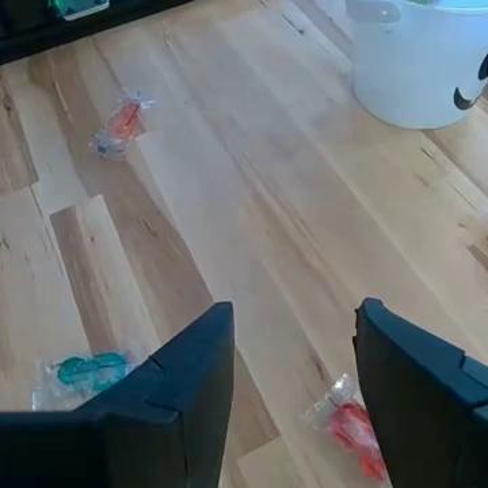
Query: How far do I shift left or right to line up with the white bucket near x=431, y=48 (centimeters)? Use signs: + is right.
Result: +10.9
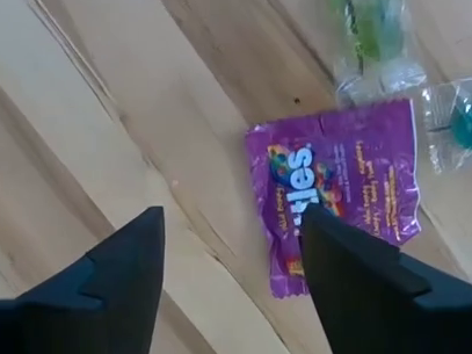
Query: How far do I shift left or right to line up with the purple packet near x=334, y=157 (centimeters)? Count right as positive.
Result: +5.0
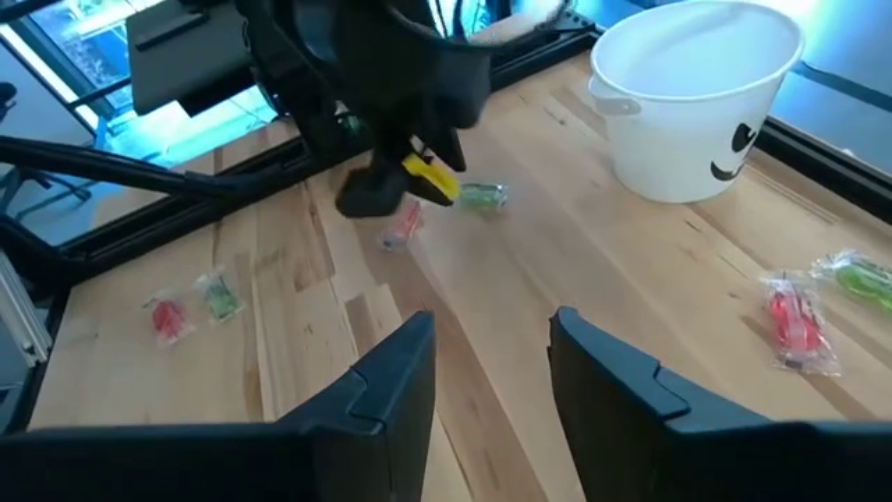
Query: How far do I shift left or right to line up with the white bucket near x=691, y=62 (centimeters)? Count right as positive.
Result: +20.4
